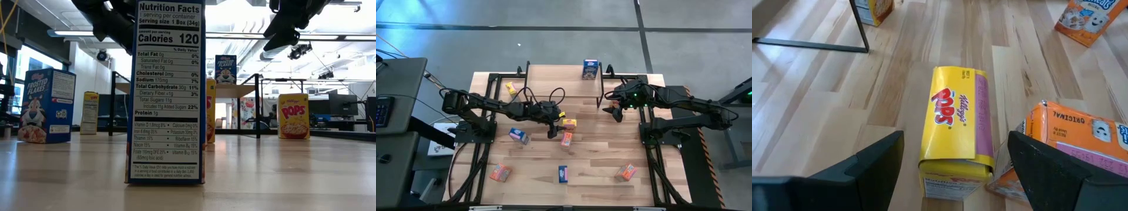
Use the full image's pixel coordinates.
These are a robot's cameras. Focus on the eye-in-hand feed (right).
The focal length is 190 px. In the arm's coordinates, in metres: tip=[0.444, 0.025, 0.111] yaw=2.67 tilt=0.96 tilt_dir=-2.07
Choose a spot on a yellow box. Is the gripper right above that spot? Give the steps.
Yellow box: pixel (954, 122)
Where the gripper would land: (958, 140)
Offset right in the picture: about -0.004 m
Offset up in the picture: about 0.007 m
Picture right, in the arm's axes = (cos(yaw), sin(yaw)) = (cos(2.67), sin(2.67)) = (-0.891, 0.454)
Picture up, in the arm's axes = (-sin(yaw), cos(yaw)) = (-0.454, -0.891)
Move = offset right * picture right + offset up * picture up = -0.004 * (-0.891, 0.454) + 0.007 * (-0.454, -0.891) = (0.000, -0.008) m
Target = tip + move = (0.444, 0.025) + (0.000, -0.008) = (0.444, 0.017) m
Length of the move = sqrt(0.000^2 + (-0.008)^2) = 0.008 m
Lined up (within 0.02 m)? 0.008 < 0.02, so yes
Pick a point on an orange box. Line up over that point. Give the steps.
Orange box: pixel (1070, 143)
Where the gripper would land: (958, 140)
Offset right in the picture: about 0.062 m
Offset up in the picture: about -0.003 m
Picture right, in the arm's axes = (cos(yaw), sin(yaw)) = (cos(2.67), sin(2.67)) = (-0.891, 0.454)
Picture up, in the arm's axes = (-sin(yaw), cos(yaw)) = (-0.454, -0.891)
Move = offset right * picture right + offset up * picture up = 0.062 * (-0.891, 0.454) + (-0.003) * (-0.454, -0.891) = (-0.054, 0.031) m
Target = tip + move = (0.444, 0.025) + (-0.054, 0.031) = (0.390, 0.056) m
Length of the move = sqrt((-0.054)^2 + 0.031^2) = 0.062 m
Lined up already (within 0.02 m)? 0.062 >= 0.02, so no
